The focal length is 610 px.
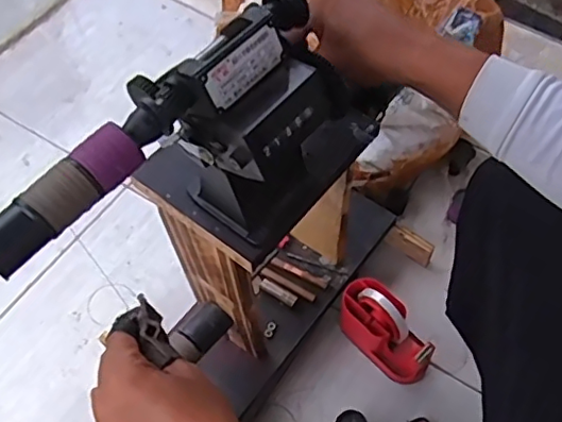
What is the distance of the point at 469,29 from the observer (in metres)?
0.931

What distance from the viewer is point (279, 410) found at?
2.751 ft

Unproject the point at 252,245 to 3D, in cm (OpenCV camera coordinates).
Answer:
(-2.4, 3.0, 53.6)

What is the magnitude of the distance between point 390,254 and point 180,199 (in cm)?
48.2

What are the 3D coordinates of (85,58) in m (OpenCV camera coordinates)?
(-0.365, -0.285, 1.214)

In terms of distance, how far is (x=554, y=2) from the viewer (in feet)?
7.461

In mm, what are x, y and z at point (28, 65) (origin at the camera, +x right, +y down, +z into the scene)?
(-465, -267, 1202)

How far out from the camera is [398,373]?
2.742 ft

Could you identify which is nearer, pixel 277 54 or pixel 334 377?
pixel 277 54

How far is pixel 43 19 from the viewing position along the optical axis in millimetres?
1267

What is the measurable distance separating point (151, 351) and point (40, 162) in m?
0.707

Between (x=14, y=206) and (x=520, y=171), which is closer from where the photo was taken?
(x=14, y=206)

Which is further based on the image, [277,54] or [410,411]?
[410,411]

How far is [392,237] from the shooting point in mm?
950

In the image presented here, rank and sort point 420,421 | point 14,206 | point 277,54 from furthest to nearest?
point 420,421
point 277,54
point 14,206

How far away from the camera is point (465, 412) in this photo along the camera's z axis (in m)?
0.817

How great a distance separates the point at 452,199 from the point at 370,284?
0.757ft

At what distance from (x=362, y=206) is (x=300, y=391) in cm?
29.0

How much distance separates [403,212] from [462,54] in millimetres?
536

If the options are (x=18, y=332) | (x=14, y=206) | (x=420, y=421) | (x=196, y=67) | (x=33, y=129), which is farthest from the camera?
(x=33, y=129)

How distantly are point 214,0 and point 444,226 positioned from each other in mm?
677

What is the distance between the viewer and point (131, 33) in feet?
4.074

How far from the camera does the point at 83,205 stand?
37.7cm
